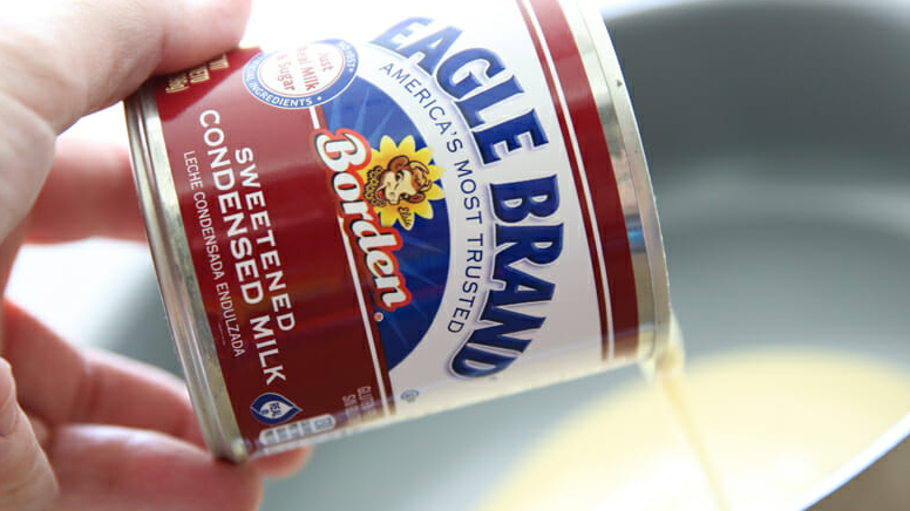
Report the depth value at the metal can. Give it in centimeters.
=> about 29.0 centimetres
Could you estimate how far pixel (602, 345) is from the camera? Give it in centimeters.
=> about 30.6 centimetres
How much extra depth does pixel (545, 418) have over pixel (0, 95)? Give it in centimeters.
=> about 13.8 centimetres
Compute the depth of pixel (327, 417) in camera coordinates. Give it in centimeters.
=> about 30.4 centimetres
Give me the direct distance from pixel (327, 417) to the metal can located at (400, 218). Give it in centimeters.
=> about 3.9 centimetres
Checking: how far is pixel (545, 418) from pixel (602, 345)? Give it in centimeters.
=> about 12.6 centimetres
